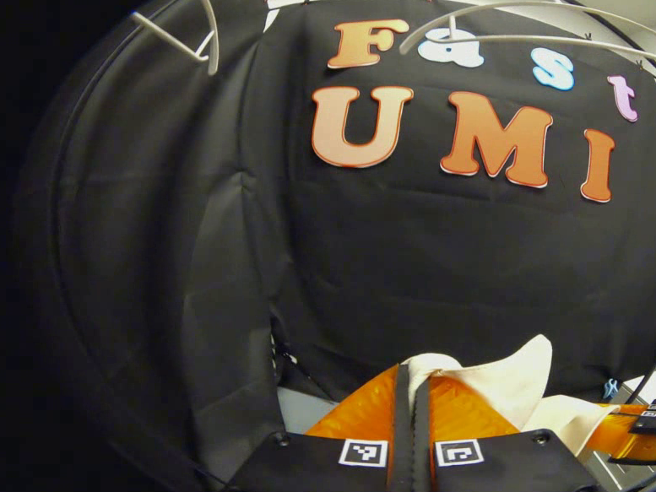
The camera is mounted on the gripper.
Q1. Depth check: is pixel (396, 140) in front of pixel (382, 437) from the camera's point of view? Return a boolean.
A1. False

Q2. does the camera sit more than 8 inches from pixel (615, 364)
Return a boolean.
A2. True

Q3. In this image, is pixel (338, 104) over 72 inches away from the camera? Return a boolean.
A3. False

